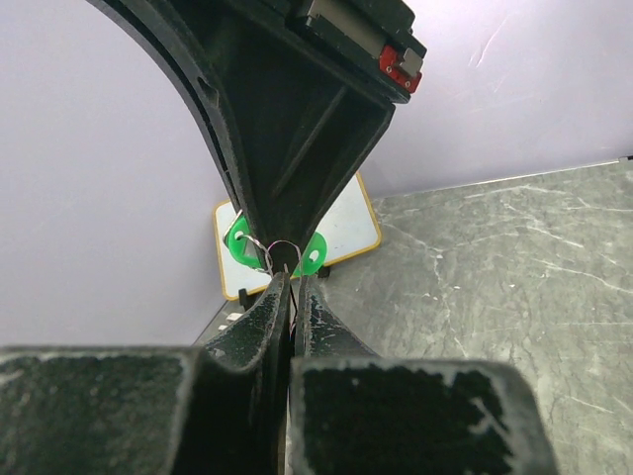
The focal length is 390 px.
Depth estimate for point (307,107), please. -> Its depth is about 134 mm.
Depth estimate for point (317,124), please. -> Its depth is about 134 mm.
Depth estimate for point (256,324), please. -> Its depth is about 97 mm.
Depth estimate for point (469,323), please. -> Its depth is about 457 mm.
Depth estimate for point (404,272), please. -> Its depth is about 583 mm.
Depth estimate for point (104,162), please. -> Its depth is about 605 mm.
